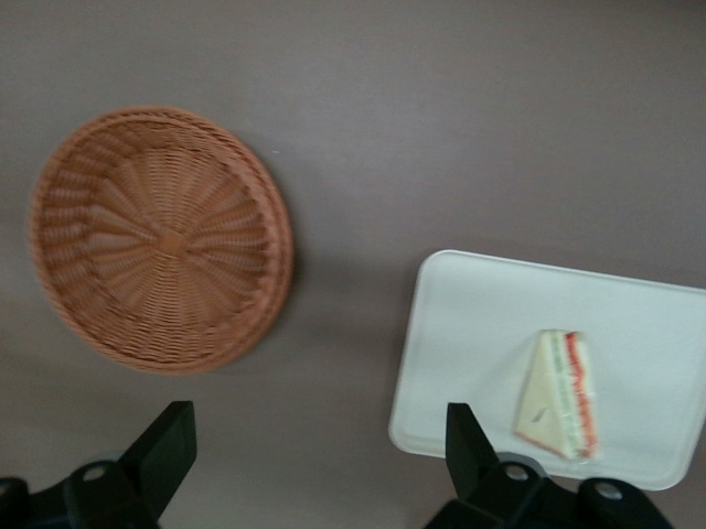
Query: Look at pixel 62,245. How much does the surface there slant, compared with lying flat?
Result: 57 deg
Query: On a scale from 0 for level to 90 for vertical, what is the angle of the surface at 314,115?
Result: 0 deg
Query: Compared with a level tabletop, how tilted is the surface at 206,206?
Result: 1 deg
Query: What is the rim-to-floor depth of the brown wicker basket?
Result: 4.7cm
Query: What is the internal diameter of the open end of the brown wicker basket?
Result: 27.4cm
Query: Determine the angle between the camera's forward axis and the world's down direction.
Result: 11 deg
